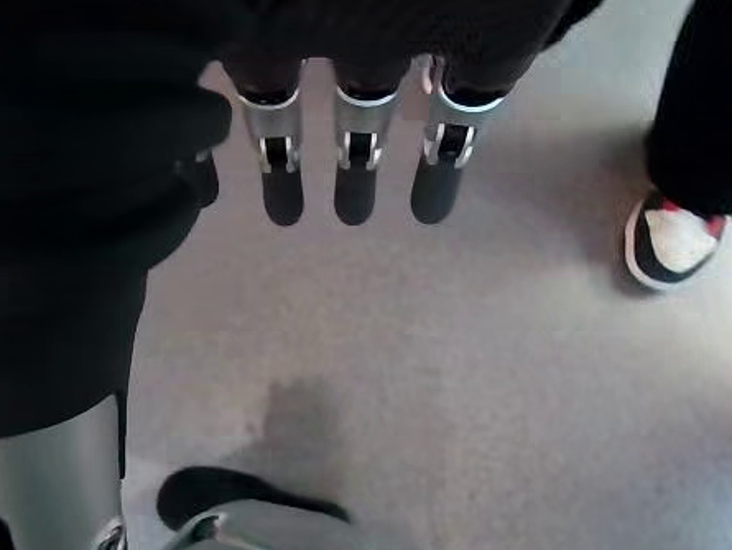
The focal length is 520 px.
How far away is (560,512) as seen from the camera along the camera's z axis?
0.589 metres

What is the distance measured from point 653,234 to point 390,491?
0.446m

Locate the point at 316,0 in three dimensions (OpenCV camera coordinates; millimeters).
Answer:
(-7, -37, 75)

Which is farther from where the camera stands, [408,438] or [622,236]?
[622,236]

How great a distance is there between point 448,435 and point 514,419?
82 millimetres

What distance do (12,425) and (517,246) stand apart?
67.2 centimetres

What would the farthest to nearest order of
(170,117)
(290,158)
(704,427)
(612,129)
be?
(612,129) → (704,427) → (290,158) → (170,117)

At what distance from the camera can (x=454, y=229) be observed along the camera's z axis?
2.251 feet

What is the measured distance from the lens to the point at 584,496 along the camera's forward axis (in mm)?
601

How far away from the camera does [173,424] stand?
52.9 cm

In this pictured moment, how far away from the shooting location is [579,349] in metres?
0.664

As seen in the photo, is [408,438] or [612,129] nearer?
[408,438]

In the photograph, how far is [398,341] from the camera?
618 millimetres

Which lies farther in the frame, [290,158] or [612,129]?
[612,129]

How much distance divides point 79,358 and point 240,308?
52.6 cm

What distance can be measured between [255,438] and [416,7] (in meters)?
0.525

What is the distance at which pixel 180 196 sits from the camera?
0.075 m

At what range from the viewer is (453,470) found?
0.579m

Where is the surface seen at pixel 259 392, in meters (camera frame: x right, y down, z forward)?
(-0.119, 0.132, 0.561)

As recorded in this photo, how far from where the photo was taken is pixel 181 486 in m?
0.508

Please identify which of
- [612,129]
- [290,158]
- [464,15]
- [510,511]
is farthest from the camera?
[612,129]

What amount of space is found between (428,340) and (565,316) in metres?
0.177

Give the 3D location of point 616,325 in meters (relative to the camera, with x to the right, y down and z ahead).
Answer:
(0.305, 0.065, 0.686)
